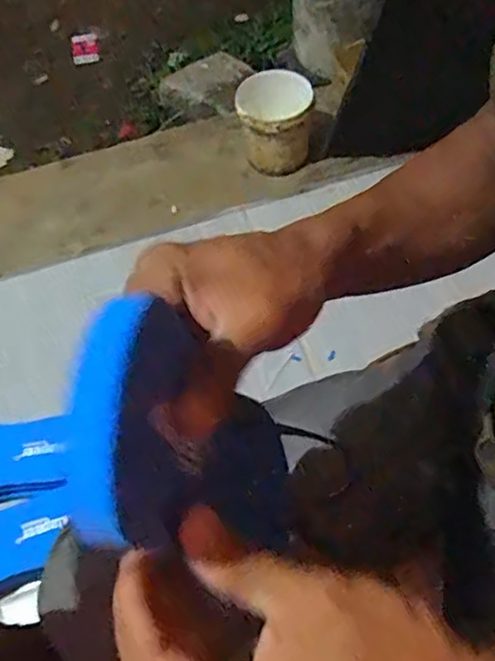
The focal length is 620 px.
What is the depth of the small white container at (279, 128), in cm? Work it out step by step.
Edges: (274, 69), (274, 176)
Physical span ≈ 17.9 cm
Apparent span = 176 − 69 = 107 px
Depth = focal length × physical span / apparent span = 620 × 17.9 / 107 = 103.7 cm
